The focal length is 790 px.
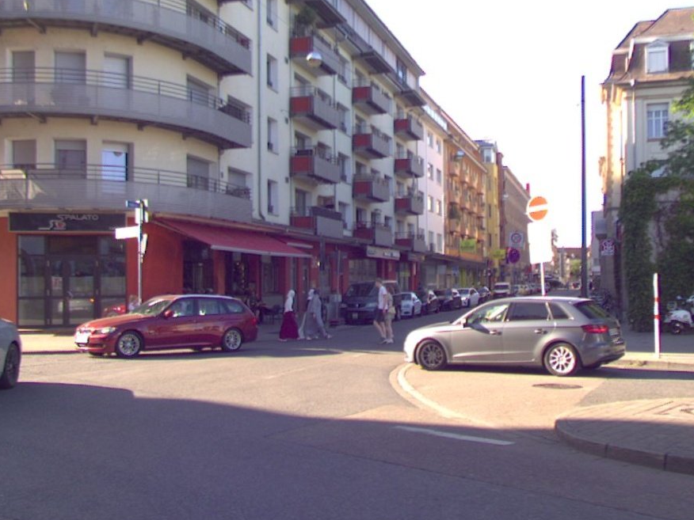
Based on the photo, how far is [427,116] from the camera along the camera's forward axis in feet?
215

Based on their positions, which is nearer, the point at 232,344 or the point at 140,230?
the point at 232,344

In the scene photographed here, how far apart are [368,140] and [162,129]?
21682 mm

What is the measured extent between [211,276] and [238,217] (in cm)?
323

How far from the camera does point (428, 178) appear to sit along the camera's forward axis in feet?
230

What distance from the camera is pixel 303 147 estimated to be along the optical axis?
41109 millimetres

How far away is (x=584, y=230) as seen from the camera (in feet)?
116

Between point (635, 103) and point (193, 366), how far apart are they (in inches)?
2234

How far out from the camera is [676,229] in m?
25.7

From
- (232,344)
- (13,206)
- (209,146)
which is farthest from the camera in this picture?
(209,146)

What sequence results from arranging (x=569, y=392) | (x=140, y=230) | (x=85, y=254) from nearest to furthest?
(x=569, y=392) → (x=140, y=230) → (x=85, y=254)

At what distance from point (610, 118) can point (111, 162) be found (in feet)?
175

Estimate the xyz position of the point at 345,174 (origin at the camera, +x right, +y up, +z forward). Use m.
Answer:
(-0.11, 4.96, 47.41)

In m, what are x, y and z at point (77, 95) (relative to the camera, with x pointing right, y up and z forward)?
(-8.19, 4.86, 24.26)

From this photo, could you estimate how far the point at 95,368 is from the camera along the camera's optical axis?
14027 millimetres

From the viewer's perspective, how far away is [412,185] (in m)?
62.6

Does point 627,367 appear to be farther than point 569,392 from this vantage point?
Yes

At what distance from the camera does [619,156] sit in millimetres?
64903

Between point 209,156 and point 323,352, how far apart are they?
1369 centimetres

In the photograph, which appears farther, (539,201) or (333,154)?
(333,154)

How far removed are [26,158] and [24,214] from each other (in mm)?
2357

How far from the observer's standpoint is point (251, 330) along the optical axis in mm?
20015

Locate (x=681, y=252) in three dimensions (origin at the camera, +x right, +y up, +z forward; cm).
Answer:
(1096, 22, 2560)
